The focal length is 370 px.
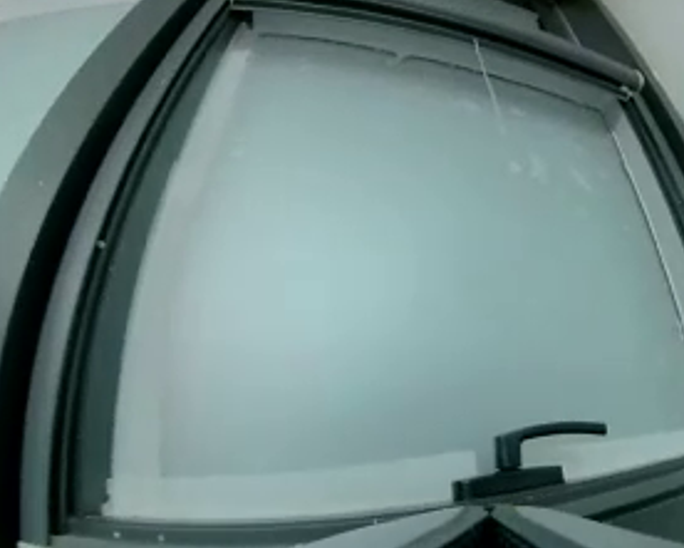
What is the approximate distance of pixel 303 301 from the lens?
1.405 feet

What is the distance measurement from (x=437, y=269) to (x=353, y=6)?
1.624 ft

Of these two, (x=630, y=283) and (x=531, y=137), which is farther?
(x=531, y=137)

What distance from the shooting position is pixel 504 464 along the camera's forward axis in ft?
0.99

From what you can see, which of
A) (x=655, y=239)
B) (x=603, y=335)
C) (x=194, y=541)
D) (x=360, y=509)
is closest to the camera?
(x=194, y=541)

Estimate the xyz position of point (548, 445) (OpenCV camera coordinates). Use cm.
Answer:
(22.3, 19.3, 34.5)

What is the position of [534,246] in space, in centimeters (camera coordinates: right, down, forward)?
(26.6, -4.6, 48.5)

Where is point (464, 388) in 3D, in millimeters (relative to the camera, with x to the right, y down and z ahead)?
(129, 125, 382)

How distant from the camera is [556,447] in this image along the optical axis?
1.125 feet

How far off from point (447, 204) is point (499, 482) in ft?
1.20

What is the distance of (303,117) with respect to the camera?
575mm

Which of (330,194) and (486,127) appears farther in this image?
(486,127)

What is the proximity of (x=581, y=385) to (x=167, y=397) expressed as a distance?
1.535ft

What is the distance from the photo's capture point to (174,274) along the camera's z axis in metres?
0.44

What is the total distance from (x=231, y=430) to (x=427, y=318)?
9.35 inches

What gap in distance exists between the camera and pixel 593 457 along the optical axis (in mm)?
333

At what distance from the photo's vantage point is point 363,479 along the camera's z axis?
0.33 meters

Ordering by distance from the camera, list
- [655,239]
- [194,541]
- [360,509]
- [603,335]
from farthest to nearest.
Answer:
1. [655,239]
2. [603,335]
3. [360,509]
4. [194,541]

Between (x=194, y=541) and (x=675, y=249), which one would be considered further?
(x=675, y=249)

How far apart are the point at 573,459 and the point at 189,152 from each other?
622mm

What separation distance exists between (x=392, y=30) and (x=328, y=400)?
0.64 m

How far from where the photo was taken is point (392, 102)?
24.09 inches

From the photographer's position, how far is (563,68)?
0.63 meters
